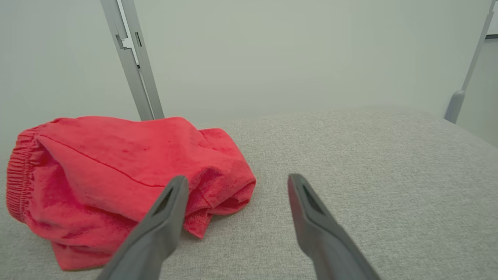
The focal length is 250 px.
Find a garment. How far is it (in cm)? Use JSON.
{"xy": [117, 168], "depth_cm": 20.4}
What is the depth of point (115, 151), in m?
0.214
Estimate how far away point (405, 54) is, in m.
0.705
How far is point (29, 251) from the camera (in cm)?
23.0
